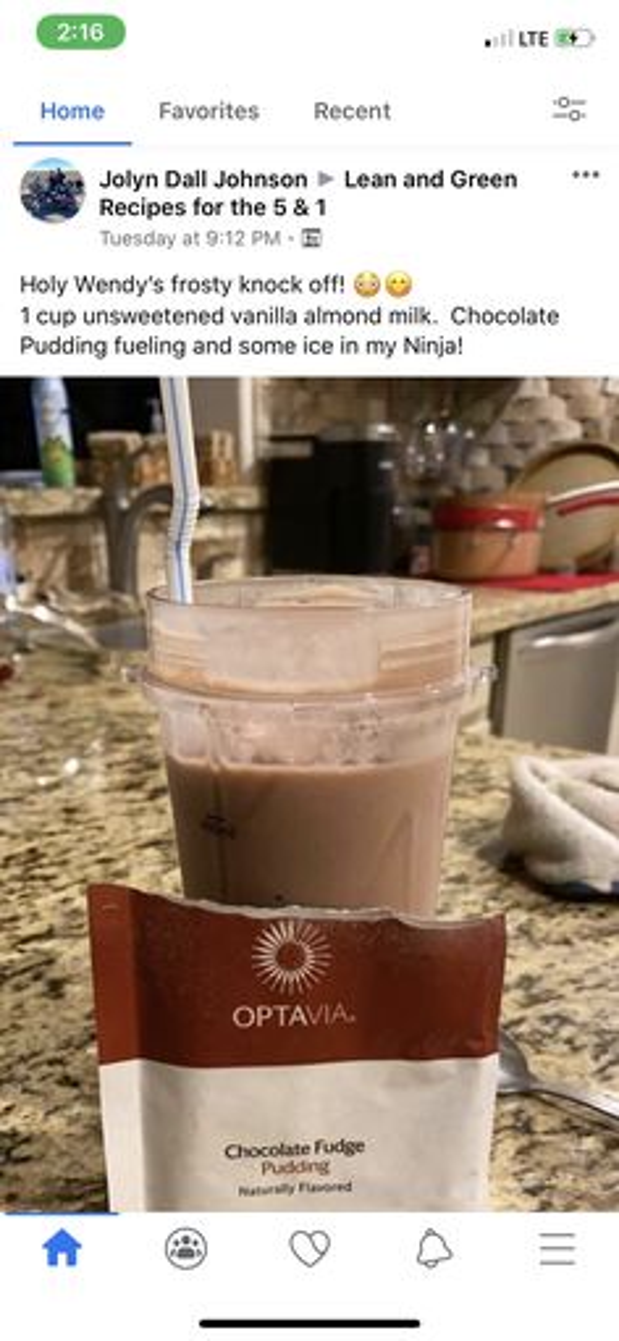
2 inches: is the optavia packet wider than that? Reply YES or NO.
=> YES
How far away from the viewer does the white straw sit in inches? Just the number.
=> 17.3
